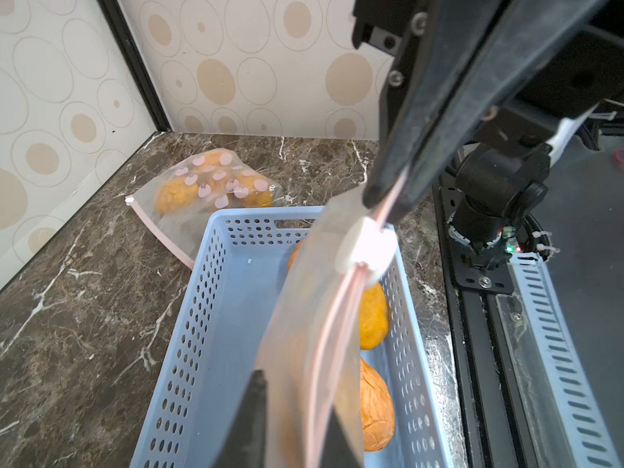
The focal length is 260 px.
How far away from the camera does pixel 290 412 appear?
3.02 inches

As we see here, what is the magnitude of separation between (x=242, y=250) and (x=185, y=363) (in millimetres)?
186

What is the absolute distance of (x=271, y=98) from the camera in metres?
0.67

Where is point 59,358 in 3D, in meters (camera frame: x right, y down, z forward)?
(-0.353, 0.163, 0.332)

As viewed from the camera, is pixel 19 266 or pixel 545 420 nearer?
pixel 545 420

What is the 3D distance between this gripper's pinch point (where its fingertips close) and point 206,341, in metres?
0.28

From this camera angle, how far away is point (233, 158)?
51.1cm

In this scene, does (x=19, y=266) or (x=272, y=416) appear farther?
(x=19, y=266)

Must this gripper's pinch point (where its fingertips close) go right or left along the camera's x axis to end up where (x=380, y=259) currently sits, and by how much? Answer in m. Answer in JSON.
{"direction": "right", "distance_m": 0.032}

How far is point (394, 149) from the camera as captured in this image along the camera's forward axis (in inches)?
3.17

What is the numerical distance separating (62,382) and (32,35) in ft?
1.90

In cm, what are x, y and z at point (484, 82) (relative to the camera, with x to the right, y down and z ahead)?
(4.7, -3.9, 7.8)

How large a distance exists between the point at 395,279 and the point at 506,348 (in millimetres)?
154

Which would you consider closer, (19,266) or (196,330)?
(196,330)

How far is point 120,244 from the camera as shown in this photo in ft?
1.49

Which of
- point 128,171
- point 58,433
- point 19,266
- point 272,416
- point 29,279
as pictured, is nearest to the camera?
point 272,416

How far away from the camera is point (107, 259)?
436 millimetres

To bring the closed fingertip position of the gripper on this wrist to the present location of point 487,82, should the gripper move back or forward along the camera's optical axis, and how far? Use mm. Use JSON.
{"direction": "back", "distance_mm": 17}

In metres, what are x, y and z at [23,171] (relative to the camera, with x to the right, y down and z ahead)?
(-0.553, -0.113, 0.445)

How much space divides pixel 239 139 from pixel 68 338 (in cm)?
51.0

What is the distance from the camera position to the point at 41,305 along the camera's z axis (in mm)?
382

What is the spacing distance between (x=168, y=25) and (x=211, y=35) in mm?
108

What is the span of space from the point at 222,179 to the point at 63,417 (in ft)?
1.22

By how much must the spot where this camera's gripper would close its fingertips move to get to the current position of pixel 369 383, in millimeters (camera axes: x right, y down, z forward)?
(65, 89, 172)

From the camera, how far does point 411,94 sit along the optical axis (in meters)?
0.08

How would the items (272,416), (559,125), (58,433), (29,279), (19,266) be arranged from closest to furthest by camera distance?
(272,416)
(559,125)
(58,433)
(29,279)
(19,266)

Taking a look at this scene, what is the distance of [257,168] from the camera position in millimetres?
576
